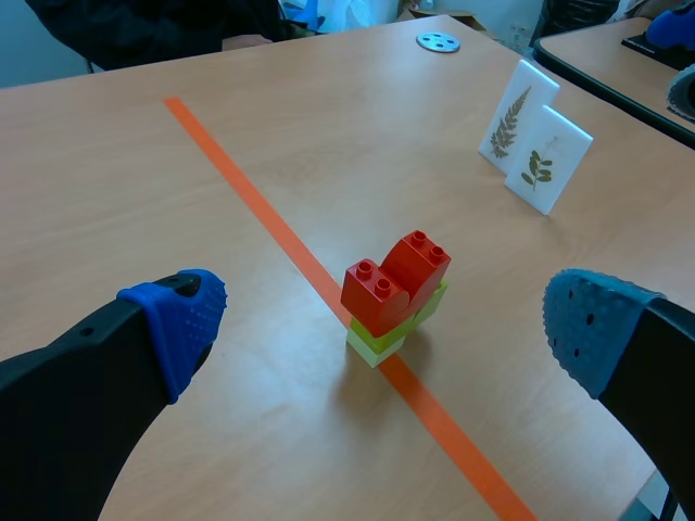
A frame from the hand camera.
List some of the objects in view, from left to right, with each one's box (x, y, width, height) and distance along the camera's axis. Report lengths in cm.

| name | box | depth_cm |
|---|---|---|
| red and green toy block | [341, 230, 110, 138] | 24.5 |
| blue round disc | [416, 31, 44, 22] | 67.4 |
| white tile with leaf | [479, 60, 80, 115] | 42.1 |
| white tile with leaf | [505, 106, 88, 109] | 42.5 |

